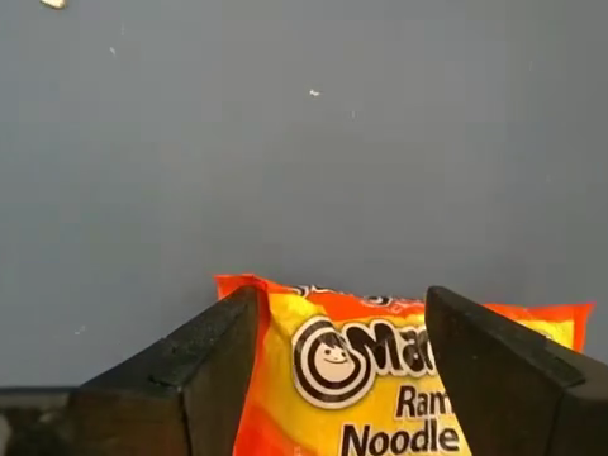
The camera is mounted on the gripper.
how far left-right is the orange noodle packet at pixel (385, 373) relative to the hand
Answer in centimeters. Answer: Just about 1.1 cm to the right.
